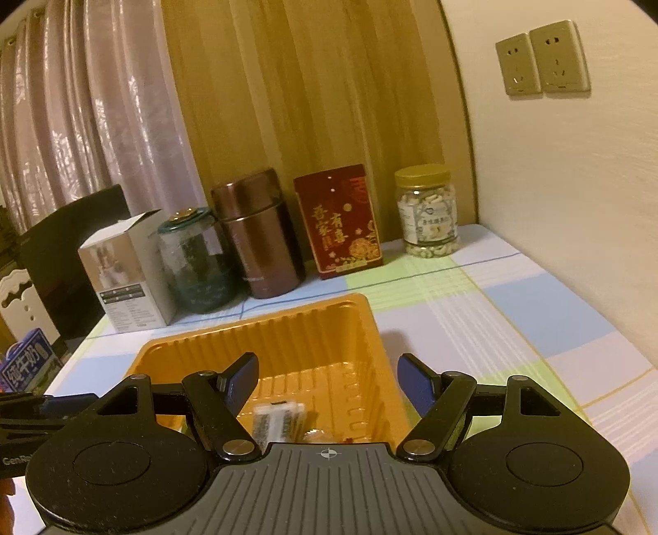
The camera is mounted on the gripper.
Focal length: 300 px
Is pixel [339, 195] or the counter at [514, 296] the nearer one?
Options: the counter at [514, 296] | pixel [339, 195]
the counter at [514, 296]
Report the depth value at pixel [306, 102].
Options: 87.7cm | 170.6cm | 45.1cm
45.1cm
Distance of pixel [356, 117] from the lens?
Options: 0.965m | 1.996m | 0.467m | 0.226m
0.467m
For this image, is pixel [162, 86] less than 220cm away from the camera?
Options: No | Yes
Yes
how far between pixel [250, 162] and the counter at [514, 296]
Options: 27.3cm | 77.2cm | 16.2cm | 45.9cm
45.9cm
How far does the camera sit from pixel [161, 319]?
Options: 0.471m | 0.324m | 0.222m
0.471m
